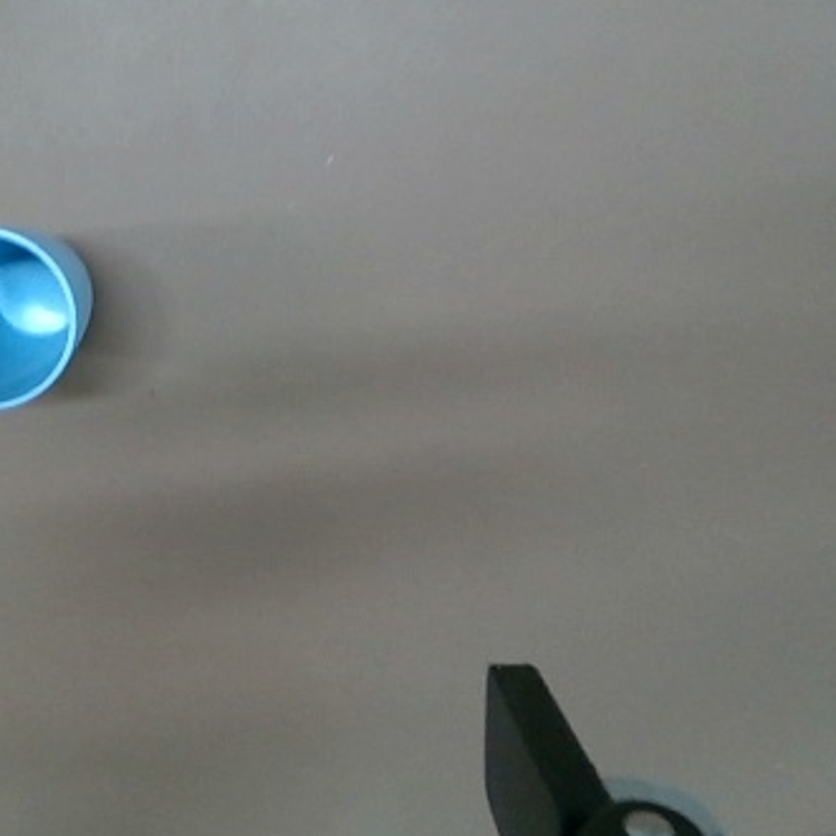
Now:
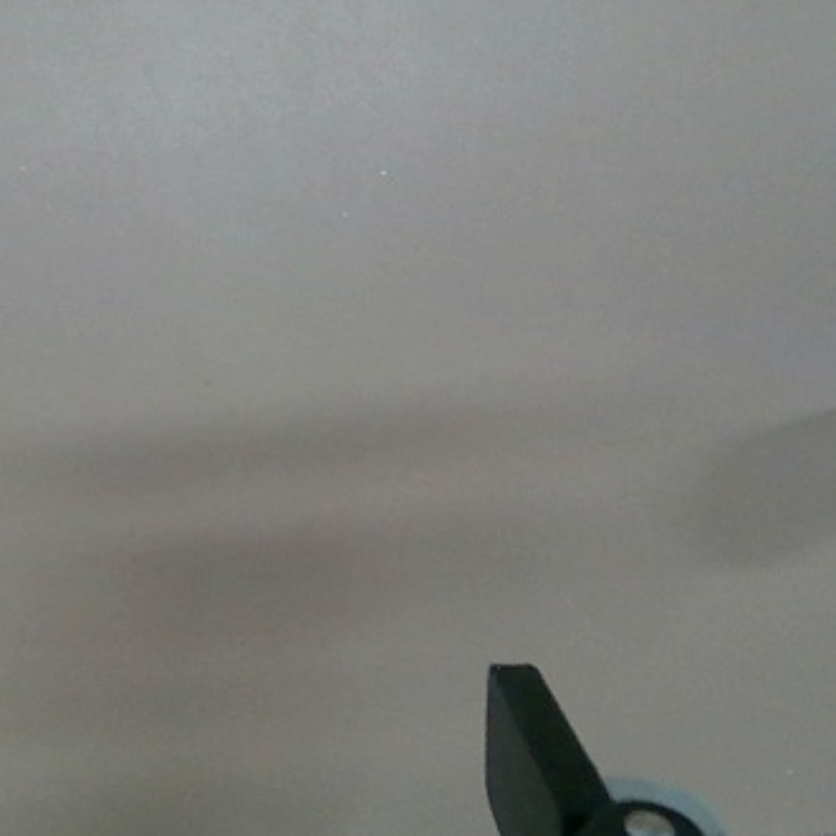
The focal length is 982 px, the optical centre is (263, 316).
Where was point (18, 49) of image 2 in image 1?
out of view
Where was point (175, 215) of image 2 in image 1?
[107, 216]
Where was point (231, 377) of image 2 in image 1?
[176, 386]
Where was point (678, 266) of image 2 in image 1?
[649, 248]
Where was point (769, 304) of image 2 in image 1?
[747, 284]
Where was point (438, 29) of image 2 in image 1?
[383, 1]
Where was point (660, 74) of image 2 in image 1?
[625, 42]
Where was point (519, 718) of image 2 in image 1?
on the gripper
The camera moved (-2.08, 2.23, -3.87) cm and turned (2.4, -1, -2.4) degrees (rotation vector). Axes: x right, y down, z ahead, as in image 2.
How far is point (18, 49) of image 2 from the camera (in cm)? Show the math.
Same point in image 1: out of view, so can't triangulate
Estimated depth ≈ 53.3 cm
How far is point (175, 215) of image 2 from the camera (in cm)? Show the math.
Same point in image 1: (107, 216)
Lens distortion: small
Without the rotation = (107, 216) rotated by (-2.4, 1, 2.4) degrees = (128, 252)
Shift in x = 128 − 175 = -47 px
Pixels from centre = 128 − 263 = -135 px
Depth = (focal length × move right − pixels from centre × move ahead) / shift = (982 × (-2.08) − (-135) × (-3.87)) / (-47) = (-2042.56 − 522.45) / (-47) = -2565.01 / (-47) = 54.6 cm
